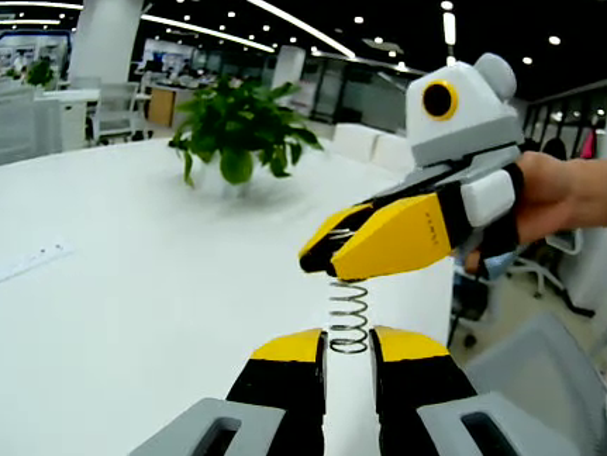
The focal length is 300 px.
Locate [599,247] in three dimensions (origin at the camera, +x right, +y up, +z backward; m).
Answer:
(2.276, -0.254, -1.475)

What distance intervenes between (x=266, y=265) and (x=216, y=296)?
0.124m

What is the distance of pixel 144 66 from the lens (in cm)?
491.9

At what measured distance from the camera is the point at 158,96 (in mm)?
3861

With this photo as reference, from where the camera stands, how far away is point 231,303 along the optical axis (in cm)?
41.7

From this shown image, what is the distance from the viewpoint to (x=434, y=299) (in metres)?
0.498

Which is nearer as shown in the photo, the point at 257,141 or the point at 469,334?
the point at 257,141

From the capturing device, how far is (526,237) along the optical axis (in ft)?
0.584

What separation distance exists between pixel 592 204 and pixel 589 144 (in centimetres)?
285.1

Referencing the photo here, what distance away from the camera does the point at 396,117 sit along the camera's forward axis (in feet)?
17.403

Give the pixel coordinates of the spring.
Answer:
[347,317]

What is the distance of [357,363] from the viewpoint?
0.352 m

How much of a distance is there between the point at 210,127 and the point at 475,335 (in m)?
1.678

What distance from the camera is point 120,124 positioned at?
2515 mm

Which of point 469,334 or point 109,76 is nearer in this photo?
point 469,334

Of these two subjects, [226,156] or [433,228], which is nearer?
[433,228]

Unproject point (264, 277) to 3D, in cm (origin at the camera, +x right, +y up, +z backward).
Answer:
(-6.6, -8.3, -48.8)

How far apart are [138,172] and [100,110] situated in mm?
2316
